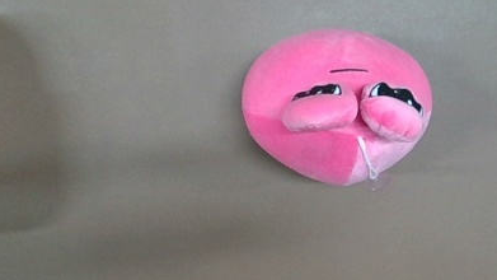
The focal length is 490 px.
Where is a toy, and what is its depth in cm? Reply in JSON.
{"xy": [336, 99], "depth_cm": 39.0}
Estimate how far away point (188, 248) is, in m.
0.614
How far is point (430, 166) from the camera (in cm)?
58.0
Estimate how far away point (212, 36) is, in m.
0.554
